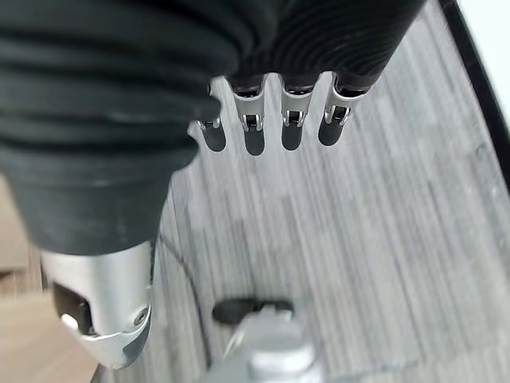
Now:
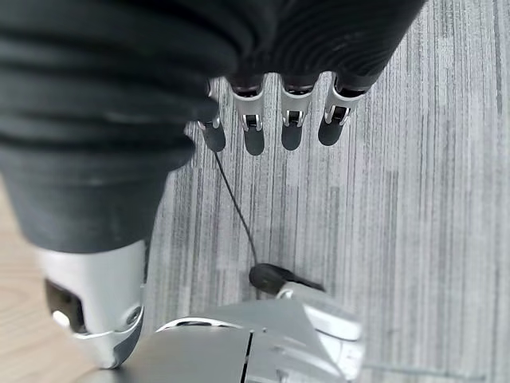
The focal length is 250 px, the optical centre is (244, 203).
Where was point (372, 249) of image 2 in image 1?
[285, 270]
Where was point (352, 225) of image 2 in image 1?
[262, 252]
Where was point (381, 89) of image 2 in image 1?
hidden
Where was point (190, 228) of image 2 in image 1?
hidden
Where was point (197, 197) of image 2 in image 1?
hidden
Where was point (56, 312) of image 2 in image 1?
on the gripper
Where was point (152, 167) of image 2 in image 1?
on the gripper
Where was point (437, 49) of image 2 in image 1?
hidden
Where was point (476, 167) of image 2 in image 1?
[351, 176]
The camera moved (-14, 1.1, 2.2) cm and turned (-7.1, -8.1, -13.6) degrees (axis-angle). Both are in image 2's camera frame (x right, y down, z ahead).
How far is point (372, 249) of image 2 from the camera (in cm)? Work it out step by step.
Same point in image 1: (285, 270)
Lens distortion: small
Without the rotation = (285, 270) rotated by (7.1, 8.1, 13.6) degrees = (307, 251)
Shift in x = 307 − 372 = -65 px
Pixels from centre = 307 − 244 = 63 px
Depth = (focal length × move right − pixels from centre × move ahead) ÷ shift = (250 × (-14) − 63 × 2.2) ÷ (-65) = (-3500 − 138.6) ÷ (-65) = -3638.6 ÷ (-65) = 56.0 cm
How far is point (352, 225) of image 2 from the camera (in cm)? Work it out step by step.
Same point in image 1: (262, 252)
Lens distortion: small
Without the rotation = (262, 252) rotated by (7.1, 8.1, 13.6) degrees = (289, 228)
Shift in x = 289 − 352 = -63 px
Pixels from centre = 289 − 244 = 45 px
Depth = (focal length × move right − pixels from centre × move ahead) ÷ shift = (250 × (-14) − 45 × 2.2) ÷ (-63) = (-3500 − 99) ÷ (-63) = -3599 ÷ (-63) = 57.1 cm
